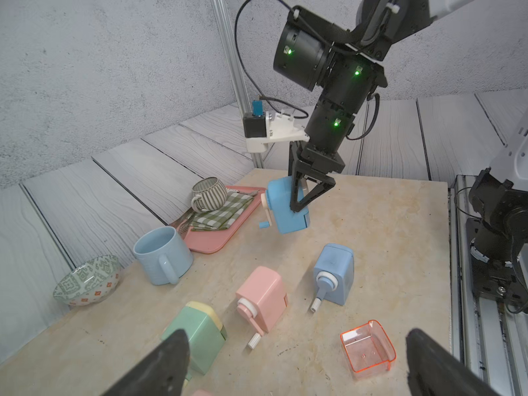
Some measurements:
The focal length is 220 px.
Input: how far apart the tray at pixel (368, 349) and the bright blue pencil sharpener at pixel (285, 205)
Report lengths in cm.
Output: Best guess: 23.0 cm.
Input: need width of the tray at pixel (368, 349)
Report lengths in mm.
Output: That'd be about 66 mm.
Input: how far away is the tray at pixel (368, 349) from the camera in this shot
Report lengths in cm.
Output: About 31.7 cm.
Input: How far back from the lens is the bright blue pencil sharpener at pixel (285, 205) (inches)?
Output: 14.1 in, roughly.
